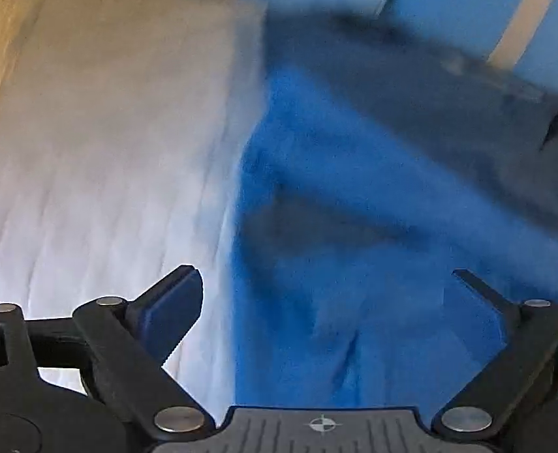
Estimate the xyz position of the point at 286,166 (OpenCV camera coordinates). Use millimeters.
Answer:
(6, -50, 403)

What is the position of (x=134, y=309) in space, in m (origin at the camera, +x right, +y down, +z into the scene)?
(-0.033, 0.019, 0.107)

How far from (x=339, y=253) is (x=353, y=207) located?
0.042 meters

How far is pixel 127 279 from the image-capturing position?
348mm

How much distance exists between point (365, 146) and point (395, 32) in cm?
17.0

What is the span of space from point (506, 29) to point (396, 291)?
41.9 centimetres

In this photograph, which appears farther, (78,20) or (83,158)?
(78,20)

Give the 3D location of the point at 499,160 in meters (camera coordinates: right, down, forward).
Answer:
(0.222, -0.064, 0.453)

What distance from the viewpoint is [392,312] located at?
1.196 feet

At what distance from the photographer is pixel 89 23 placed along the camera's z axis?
45.6 cm

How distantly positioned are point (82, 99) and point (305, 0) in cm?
30.2

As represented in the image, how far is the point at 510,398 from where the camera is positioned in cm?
6.3

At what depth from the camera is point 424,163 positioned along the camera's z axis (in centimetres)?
42.0

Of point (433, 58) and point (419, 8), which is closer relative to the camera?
point (433, 58)

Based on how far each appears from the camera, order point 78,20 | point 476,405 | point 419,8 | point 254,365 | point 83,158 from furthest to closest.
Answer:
point 419,8
point 78,20
point 83,158
point 254,365
point 476,405

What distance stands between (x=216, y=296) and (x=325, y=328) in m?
0.085

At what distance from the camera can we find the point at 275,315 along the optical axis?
34.5 cm

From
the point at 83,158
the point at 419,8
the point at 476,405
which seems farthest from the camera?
the point at 419,8

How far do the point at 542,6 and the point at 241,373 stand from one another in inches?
22.93

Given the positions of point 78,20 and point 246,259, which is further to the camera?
point 78,20

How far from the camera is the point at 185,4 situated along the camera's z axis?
0.520 metres

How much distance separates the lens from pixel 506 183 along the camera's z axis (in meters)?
0.444

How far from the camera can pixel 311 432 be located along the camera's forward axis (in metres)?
0.060
